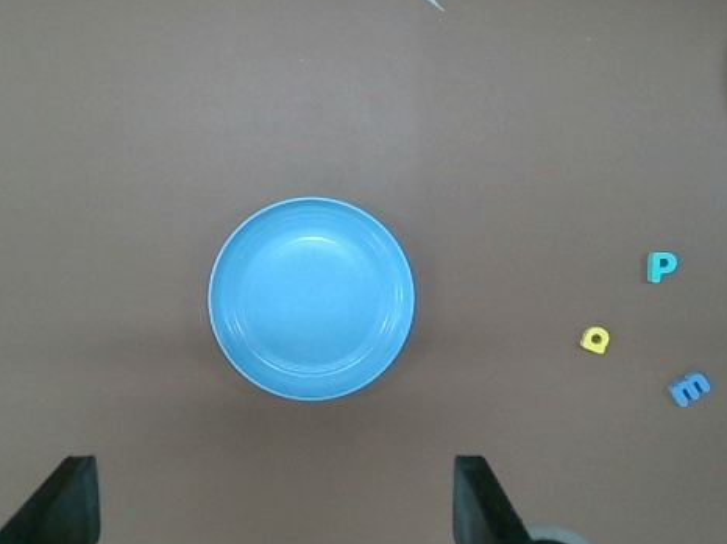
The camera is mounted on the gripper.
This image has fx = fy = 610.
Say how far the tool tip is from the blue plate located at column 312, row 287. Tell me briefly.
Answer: Straight-line range from the fingertips to the blue plate located at column 312, row 287: 433 mm.
